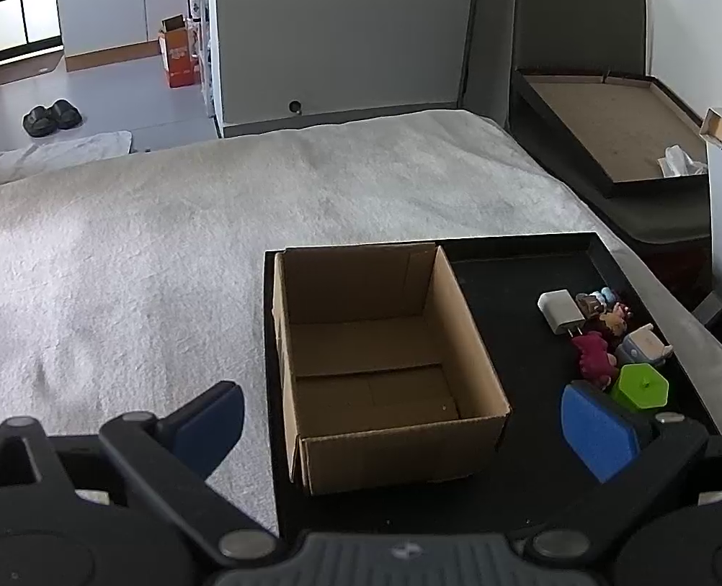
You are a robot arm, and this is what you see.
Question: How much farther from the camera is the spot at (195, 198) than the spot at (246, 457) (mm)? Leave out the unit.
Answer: 285

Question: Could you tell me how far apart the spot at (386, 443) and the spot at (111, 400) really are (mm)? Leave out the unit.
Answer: 257

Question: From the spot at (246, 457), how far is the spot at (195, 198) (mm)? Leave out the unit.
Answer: 405

